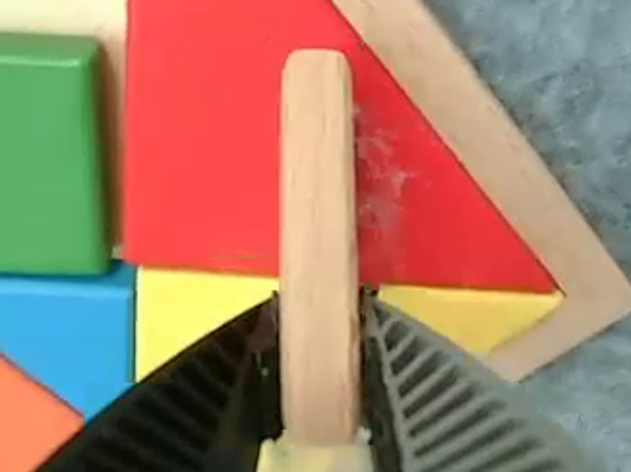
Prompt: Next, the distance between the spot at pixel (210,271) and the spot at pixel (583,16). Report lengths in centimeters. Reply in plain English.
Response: A string stretched from the spot at pixel (210,271) to the spot at pixel (583,16) would measure 6.8 centimeters.

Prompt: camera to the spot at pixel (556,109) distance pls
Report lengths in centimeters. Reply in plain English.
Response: Measured from the camera, the spot at pixel (556,109) is 13.4 centimeters away.

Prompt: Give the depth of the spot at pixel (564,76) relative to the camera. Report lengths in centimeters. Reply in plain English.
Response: The spot at pixel (564,76) appears at a camera distance of 13.1 centimeters.

